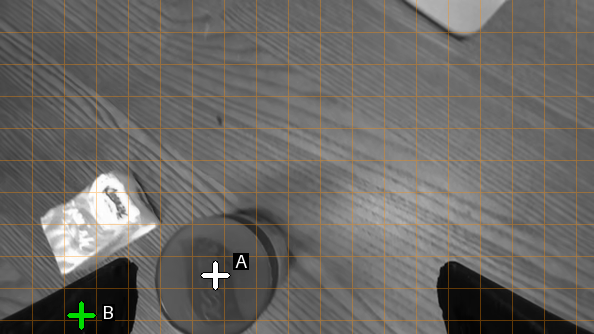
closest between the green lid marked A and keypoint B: Keypoint B
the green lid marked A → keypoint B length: 4 in
